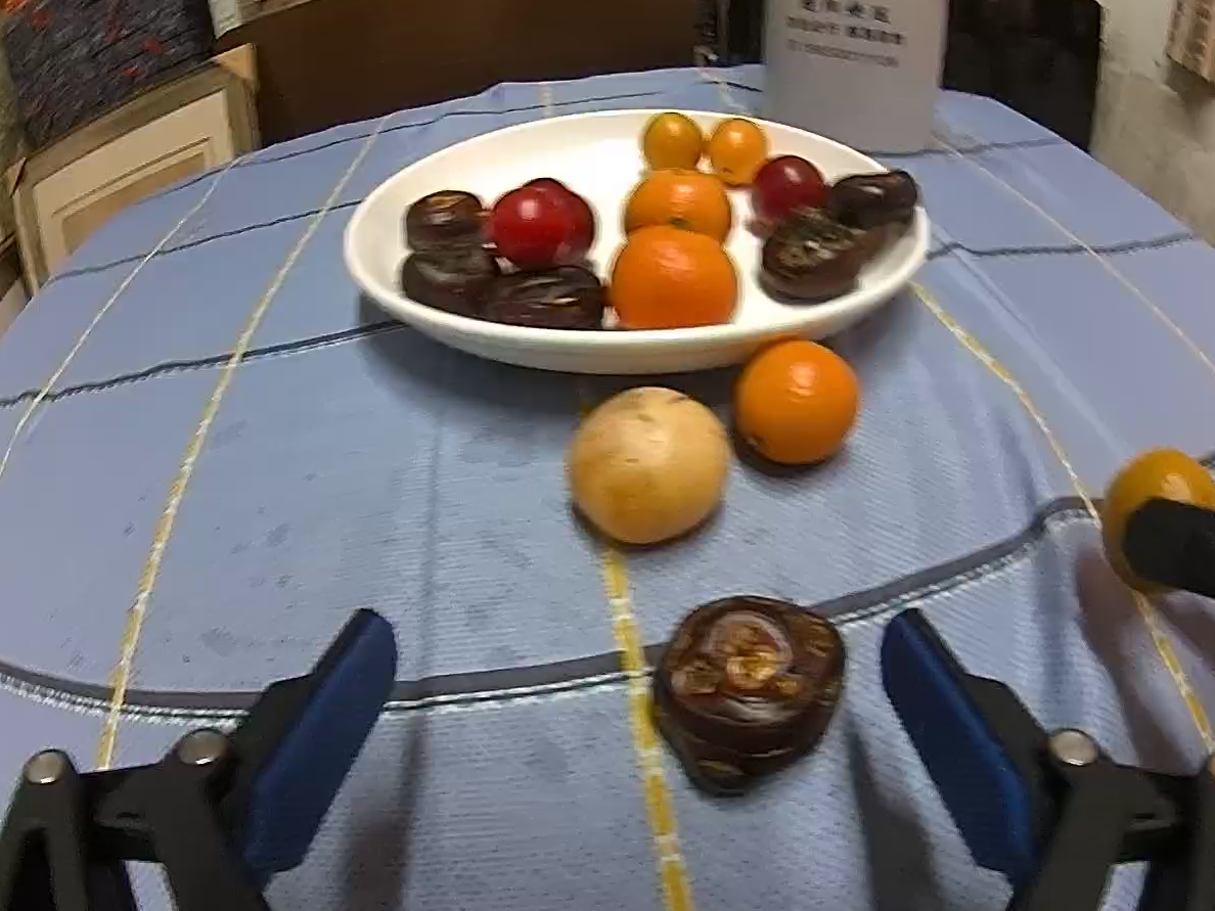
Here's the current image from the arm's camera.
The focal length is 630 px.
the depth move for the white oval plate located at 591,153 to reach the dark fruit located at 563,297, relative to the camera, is closer
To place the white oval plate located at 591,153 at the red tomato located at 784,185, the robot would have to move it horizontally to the right in the image.
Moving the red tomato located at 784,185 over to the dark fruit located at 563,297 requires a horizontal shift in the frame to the left.
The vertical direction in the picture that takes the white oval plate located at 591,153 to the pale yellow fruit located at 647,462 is down.
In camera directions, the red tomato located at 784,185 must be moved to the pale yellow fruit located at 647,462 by 2.5 in to the left, 4.8 in down and 4.1 in back.
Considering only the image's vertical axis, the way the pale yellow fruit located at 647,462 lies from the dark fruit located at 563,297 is down.
